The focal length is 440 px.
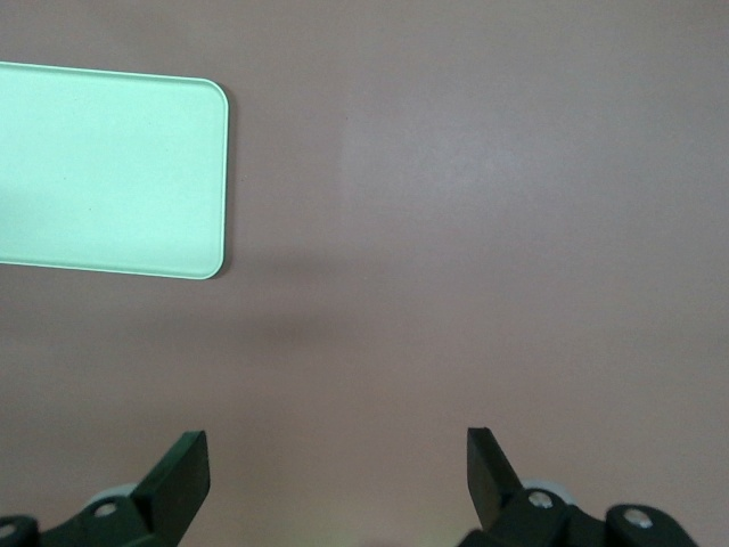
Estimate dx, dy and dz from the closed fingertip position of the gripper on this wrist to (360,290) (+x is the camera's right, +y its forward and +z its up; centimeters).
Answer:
(0.1, 45.4, 3.9)

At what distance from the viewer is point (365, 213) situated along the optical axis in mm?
600

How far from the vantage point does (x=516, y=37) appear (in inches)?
21.90

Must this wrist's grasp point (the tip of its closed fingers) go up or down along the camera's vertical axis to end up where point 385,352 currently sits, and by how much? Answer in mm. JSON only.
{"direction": "down", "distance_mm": 51}

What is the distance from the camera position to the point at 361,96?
57.4 cm

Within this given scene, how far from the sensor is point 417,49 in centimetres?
56.2

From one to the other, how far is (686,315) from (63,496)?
3.191 feet

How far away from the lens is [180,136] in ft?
1.918

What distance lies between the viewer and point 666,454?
2.130 feet

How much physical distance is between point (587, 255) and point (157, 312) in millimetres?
609

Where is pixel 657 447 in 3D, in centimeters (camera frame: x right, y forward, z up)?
(43.1, 64.8, -25.5)

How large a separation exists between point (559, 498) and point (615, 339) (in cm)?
60.3

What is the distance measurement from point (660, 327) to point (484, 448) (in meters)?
0.617

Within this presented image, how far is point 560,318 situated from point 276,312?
1.318 feet

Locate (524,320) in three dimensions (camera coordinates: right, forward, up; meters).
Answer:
(0.221, 0.619, -0.064)

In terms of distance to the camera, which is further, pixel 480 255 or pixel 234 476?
pixel 234 476

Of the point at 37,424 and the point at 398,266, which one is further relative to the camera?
the point at 37,424

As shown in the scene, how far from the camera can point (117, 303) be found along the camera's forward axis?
0.631 metres

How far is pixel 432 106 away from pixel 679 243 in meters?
0.385

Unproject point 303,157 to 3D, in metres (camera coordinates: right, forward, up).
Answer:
(-0.085, 0.589, 0.157)

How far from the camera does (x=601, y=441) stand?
0.648m

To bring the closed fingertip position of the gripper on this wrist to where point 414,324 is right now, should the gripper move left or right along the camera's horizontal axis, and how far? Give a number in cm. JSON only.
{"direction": "right", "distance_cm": 7.7}

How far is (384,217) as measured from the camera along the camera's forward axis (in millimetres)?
600

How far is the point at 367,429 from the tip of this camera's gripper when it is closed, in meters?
0.518
